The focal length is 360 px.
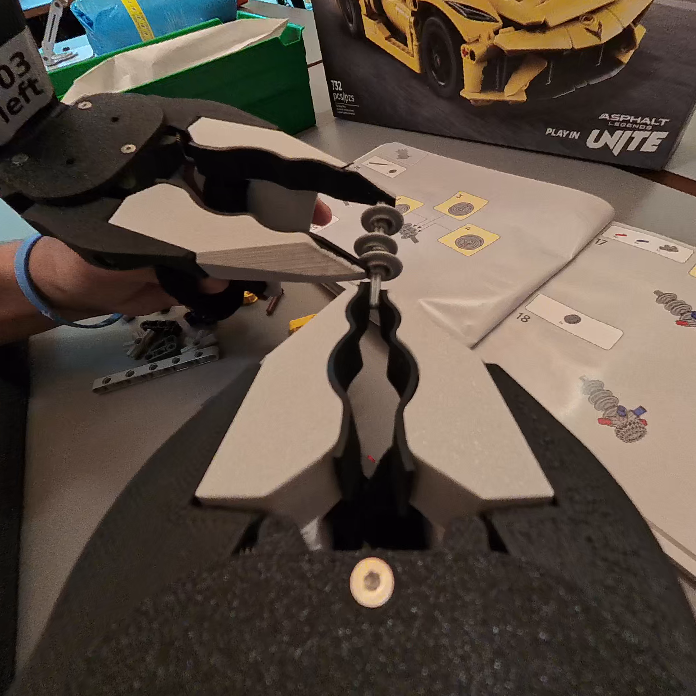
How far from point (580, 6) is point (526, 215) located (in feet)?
0.507

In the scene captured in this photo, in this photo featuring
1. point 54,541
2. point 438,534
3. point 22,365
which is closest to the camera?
point 438,534

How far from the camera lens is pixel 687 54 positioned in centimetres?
22.4

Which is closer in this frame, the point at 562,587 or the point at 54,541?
the point at 562,587

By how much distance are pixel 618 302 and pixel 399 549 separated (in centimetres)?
19.4

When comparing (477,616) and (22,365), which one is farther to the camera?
(22,365)

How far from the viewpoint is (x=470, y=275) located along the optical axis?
24.1 centimetres

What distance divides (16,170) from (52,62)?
1293 mm

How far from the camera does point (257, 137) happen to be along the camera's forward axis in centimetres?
16.7

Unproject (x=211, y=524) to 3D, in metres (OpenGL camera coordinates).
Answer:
(-0.022, -0.029, -0.064)

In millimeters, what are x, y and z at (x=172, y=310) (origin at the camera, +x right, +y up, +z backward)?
(-143, 33, -313)

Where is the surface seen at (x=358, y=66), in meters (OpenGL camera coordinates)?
(0.013, 0.325, -0.401)

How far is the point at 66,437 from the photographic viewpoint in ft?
0.827

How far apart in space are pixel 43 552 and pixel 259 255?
199mm

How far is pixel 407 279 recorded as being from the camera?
0.810 feet

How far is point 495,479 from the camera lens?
2.60 inches

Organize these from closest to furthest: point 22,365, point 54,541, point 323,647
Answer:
point 323,647, point 54,541, point 22,365

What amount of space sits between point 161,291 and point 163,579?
0.202 meters

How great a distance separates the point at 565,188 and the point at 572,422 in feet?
0.656

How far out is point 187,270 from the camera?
14.7 cm

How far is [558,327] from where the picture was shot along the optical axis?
21.3 centimetres

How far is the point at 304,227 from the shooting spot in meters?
0.199

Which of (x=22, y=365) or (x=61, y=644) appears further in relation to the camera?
(x=22, y=365)
